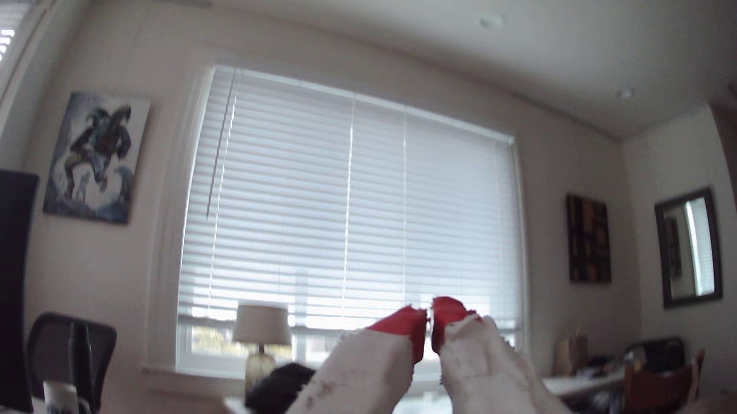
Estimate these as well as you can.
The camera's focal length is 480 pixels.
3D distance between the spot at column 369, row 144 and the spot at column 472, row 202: 1.2 feet
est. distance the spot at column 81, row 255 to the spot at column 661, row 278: 6.6 feet
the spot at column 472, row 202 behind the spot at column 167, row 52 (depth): 1.1 feet
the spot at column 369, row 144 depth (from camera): 4.4 feet
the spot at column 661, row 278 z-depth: 5.4 feet
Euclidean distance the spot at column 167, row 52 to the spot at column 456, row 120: 3.1 feet
